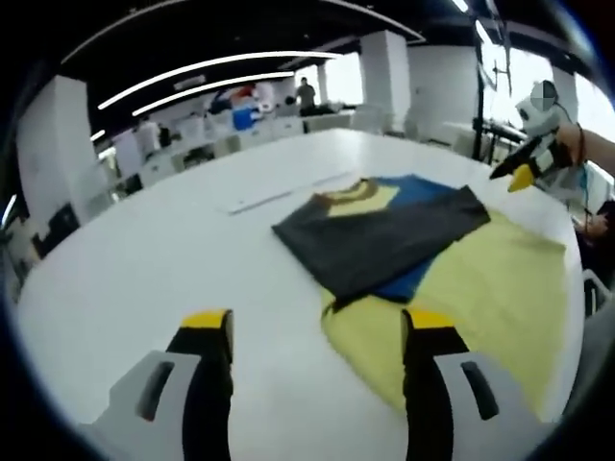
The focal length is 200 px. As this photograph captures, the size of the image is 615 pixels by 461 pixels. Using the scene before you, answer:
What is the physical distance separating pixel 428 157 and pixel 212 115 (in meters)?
2.199

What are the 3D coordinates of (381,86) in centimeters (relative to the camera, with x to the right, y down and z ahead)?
(137.7, -285.7, 333.5)

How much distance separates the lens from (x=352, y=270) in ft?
0.672

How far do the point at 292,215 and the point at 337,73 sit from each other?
20.087 feet

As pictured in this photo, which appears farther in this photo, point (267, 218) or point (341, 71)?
point (341, 71)

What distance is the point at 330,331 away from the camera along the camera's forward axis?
0.156 m

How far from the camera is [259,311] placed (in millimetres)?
181

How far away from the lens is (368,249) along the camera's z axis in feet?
0.756

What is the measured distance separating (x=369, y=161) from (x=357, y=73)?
5.260m

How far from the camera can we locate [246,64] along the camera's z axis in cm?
439.6

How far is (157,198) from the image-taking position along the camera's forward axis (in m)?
0.518

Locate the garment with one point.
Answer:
[384,235]

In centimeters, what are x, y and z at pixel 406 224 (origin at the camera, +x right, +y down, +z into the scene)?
(12.7, -0.2, 26.4)

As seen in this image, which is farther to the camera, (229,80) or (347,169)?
(229,80)

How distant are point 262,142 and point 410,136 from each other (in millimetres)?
2544

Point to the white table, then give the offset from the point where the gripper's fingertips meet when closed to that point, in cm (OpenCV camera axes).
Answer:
(144, 279), offset (-25.6, 3.0, 9.7)

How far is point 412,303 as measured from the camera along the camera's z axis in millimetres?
166

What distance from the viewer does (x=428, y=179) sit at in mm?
404

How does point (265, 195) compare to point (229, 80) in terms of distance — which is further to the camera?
point (229, 80)
